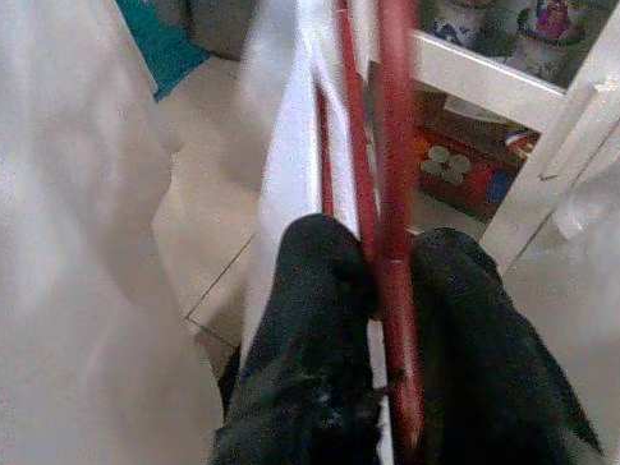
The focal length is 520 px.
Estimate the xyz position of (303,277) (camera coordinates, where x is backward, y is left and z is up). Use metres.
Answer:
(-0.076, 0.001, -0.006)

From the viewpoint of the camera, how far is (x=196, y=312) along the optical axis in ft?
3.020

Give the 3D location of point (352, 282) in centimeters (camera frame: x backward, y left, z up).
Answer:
(-7.8, -0.6, -0.7)

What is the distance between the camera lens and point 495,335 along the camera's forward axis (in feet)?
0.218

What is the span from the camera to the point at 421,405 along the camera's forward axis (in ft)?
0.224

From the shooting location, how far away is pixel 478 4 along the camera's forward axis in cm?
61.8

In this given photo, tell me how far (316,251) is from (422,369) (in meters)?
0.024

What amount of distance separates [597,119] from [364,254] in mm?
512

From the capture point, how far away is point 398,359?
7.2 centimetres

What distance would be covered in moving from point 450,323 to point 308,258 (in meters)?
0.024

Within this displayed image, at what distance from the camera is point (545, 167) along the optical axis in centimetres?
56.8

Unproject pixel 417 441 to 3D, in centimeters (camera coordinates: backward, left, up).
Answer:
(-6.8, -1.4, -2.7)

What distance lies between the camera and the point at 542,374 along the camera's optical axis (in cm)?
6.4

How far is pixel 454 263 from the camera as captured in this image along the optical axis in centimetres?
7.8

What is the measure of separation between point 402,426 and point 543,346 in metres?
0.022

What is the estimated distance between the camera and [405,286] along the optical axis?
7.7cm
